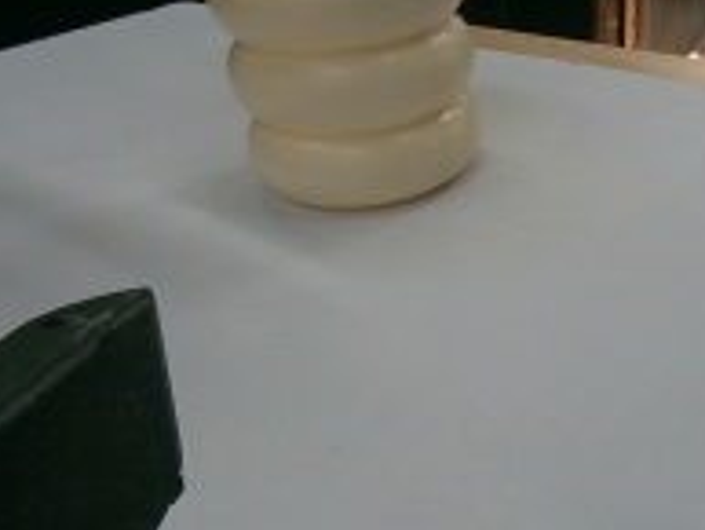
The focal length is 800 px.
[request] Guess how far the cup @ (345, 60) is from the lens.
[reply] I'd estimate 31.0 cm.
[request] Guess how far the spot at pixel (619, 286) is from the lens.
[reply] Somewhere near 25.9 cm.
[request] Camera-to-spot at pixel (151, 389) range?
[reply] Somewhere near 8.8 cm.
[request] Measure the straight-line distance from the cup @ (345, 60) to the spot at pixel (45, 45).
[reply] Approximately 43.1 cm.
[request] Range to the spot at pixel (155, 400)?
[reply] It's 8.9 cm away.
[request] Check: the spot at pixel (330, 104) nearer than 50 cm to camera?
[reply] yes
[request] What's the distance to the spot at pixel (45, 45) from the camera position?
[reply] It's 66.7 cm away.
